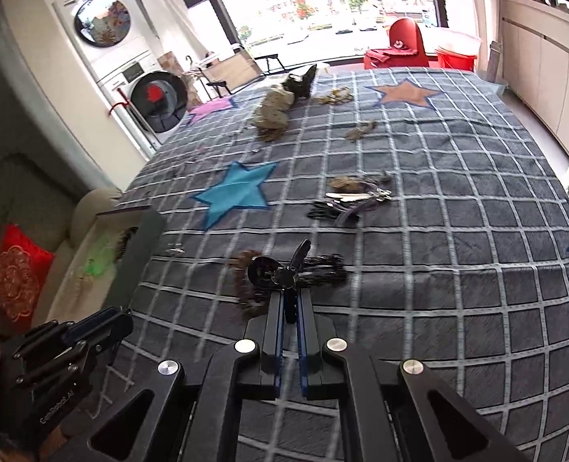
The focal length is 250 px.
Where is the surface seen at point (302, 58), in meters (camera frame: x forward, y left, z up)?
(1.772, -0.147, 1.492)

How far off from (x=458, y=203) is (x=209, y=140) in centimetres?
43.4

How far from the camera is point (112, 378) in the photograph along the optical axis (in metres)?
0.200

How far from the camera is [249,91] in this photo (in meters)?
0.584

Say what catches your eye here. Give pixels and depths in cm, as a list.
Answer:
- small black clip [282, 274]: 12.3 cm

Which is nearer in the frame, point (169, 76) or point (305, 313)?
point (305, 313)

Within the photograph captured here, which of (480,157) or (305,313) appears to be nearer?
(305,313)

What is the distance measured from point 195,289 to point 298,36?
85.87 inches

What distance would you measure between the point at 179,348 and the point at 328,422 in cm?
15.1

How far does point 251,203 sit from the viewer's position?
292mm

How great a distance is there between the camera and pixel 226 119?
500mm

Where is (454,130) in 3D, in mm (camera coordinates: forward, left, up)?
(264, -233, 140)

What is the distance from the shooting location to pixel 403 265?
0.187m

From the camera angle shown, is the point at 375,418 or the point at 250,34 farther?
the point at 250,34

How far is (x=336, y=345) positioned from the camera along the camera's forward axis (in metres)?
0.079

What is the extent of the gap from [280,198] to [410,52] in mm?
1632

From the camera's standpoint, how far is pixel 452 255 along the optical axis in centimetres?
17.6

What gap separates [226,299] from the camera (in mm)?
223
